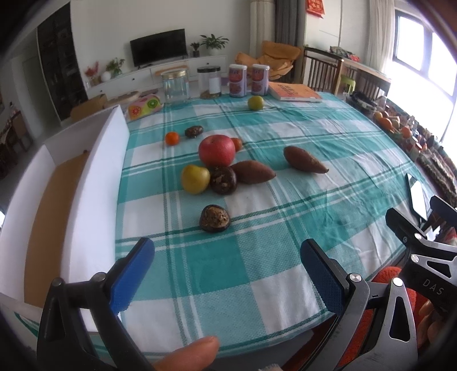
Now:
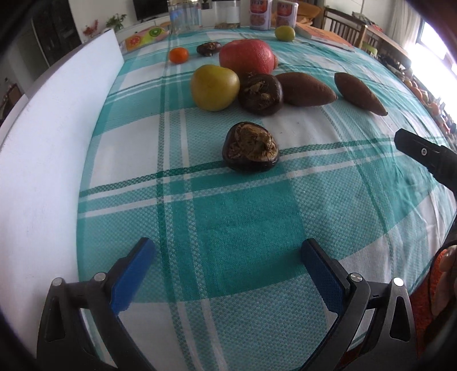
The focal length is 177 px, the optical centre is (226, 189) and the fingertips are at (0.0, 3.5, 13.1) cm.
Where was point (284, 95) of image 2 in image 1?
[239, 179]
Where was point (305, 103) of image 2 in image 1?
[254, 182]
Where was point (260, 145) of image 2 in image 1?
[217, 219]
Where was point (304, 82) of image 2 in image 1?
[251, 170]
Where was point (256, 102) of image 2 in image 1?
[220, 188]
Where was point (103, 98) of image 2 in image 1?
[120, 172]
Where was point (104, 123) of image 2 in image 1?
[124, 195]
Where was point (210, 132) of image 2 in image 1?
[194, 208]
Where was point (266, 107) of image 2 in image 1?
[225, 191]
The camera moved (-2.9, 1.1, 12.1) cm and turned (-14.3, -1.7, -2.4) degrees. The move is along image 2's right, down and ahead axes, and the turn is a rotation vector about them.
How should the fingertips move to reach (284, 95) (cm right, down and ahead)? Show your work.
In image 1: (239, 179)
Lens distortion: too large to triangulate
Estimated depth ~ 15.9 cm
Right of the camera ~ 6.1 cm
Down from the camera ~ -9.8 cm
From the fingertips = (right, down, depth) - fingertips = (6.1, -9.8, 15.9) - (0.0, 3.5, 13.1) = (6.1, -13.3, 2.8) cm
If I closed now, would that point be between the fingertips? no
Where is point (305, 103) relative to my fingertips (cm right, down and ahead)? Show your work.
In image 1: (254, 182)
Lens distortion: too large to triangulate
Estimated depth ~ 15.7 cm
Right of the camera ~ 8.4 cm
Down from the camera ~ -9.1 cm
From the fingertips = (right, down, depth) - fingertips = (8.4, -9.1, 15.7) - (0.0, 3.5, 13.1) = (8.4, -12.6, 2.6) cm
If I closed now, would that point be between the fingertips? no
